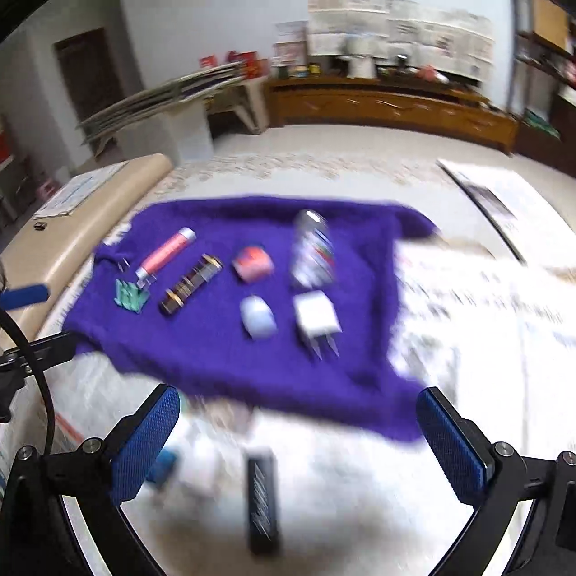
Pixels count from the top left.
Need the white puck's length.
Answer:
3.8 cm
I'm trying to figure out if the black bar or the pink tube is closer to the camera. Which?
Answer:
the black bar
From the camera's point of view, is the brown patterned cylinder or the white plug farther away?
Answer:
the brown patterned cylinder
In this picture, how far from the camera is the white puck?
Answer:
22.2 cm
